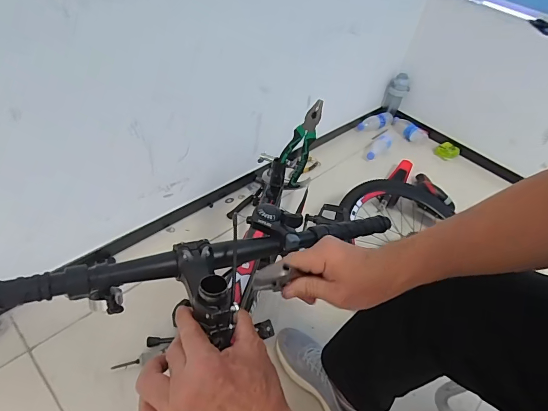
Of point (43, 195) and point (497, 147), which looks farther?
point (497, 147)

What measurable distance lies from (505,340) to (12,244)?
90.1cm

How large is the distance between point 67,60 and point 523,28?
1.579 meters

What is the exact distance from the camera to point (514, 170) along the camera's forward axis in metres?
1.565

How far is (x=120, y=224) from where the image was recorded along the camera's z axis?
93.5cm

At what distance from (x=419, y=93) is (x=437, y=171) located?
41.7cm

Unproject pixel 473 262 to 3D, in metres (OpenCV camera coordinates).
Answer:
(0.209, 0.059, 0.377)

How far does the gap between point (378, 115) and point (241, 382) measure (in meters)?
1.658

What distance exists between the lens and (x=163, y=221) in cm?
108.1

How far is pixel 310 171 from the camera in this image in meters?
1.454

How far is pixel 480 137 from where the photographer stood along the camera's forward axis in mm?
1643

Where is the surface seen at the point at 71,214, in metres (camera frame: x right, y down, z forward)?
(-0.467, 0.020, 0.832)

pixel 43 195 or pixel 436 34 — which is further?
pixel 436 34

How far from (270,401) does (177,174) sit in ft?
2.674

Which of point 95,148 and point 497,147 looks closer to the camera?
point 95,148

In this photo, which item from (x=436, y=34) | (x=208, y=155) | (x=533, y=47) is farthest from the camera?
(x=436, y=34)

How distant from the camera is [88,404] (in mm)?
760

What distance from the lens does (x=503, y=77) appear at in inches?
59.79

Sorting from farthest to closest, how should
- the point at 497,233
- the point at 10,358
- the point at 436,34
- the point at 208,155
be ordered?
the point at 436,34 → the point at 208,155 → the point at 10,358 → the point at 497,233

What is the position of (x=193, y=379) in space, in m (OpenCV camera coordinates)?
(-0.067, 0.145, 0.301)

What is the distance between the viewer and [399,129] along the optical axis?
5.839ft

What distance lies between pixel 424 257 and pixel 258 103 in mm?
837

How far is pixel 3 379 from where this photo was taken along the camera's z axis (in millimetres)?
765
